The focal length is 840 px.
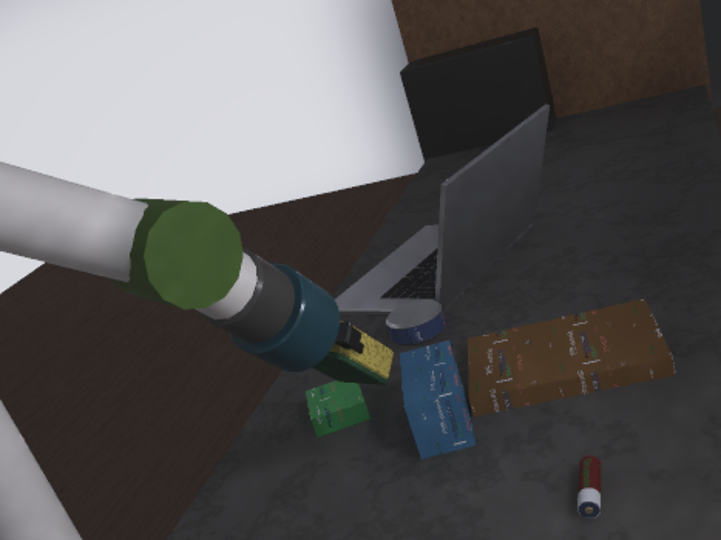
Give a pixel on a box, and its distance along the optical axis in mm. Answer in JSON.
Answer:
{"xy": [335, 406], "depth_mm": 1049}

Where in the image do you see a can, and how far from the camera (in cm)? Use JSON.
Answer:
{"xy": [416, 323], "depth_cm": 119.0}

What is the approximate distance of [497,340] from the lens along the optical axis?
1.09 meters

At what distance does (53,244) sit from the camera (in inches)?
23.17

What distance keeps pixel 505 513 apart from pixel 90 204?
1.577ft

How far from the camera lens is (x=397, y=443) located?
0.98 m

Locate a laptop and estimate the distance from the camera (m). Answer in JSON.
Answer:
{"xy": [467, 227], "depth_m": 1.253}

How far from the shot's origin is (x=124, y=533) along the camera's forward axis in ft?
8.94

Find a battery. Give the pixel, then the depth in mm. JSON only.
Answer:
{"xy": [588, 486], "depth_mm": 770}

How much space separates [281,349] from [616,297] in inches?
23.71

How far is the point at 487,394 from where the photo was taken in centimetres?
97.3

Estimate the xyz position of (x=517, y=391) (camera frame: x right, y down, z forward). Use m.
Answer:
(0.182, 0.141, 0.963)

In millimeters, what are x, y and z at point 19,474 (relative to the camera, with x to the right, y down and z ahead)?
(-255, 153, 623)

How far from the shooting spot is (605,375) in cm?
94.4

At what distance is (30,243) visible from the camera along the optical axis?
0.58 meters

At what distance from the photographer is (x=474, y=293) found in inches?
51.43
